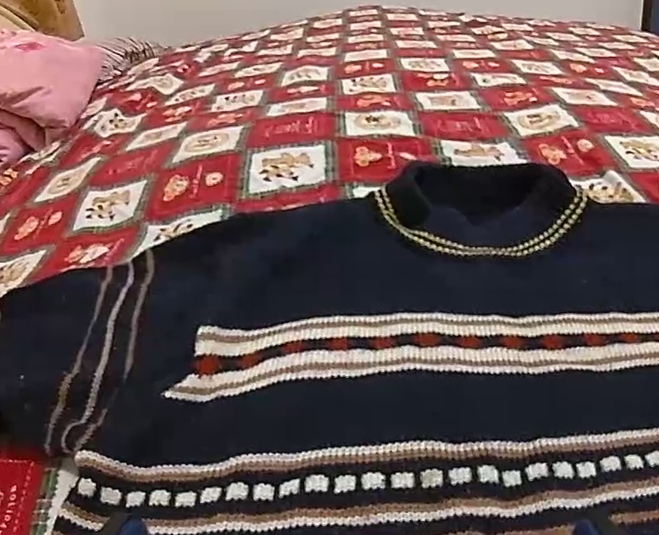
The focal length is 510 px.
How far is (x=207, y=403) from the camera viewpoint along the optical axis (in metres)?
0.249

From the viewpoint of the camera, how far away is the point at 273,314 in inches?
11.77

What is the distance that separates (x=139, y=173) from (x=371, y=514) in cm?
47.1

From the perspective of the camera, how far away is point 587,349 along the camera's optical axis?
254 mm

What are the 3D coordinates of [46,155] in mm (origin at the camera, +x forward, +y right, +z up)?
(676, -428, 192)

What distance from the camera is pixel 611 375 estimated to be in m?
0.237

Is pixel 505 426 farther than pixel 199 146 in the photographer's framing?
No

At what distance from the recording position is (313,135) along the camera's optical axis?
53.4 cm

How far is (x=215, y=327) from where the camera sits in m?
0.289

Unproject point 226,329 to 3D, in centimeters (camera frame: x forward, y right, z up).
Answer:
(28.9, -6.0, -3.5)

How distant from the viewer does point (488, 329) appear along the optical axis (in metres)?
0.274

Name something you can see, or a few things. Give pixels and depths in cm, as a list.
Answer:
- quilt [338,85]: 71.7 cm

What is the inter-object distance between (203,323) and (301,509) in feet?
0.441

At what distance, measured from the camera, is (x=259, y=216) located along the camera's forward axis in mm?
364

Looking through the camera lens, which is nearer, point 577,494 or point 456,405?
point 577,494

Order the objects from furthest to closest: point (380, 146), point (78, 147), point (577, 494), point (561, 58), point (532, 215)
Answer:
point (561, 58) → point (78, 147) → point (380, 146) → point (532, 215) → point (577, 494)

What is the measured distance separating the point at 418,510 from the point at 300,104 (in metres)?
0.548

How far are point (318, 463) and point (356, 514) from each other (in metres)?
0.031
